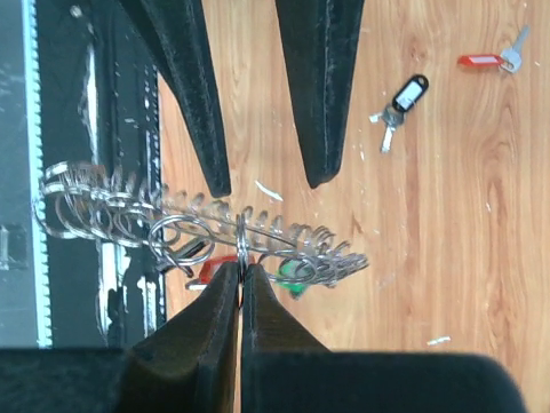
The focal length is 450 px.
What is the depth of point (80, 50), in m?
0.445
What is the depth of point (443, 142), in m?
0.479
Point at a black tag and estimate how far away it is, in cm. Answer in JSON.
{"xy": [411, 93], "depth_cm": 46.9}
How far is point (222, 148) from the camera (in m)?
0.098
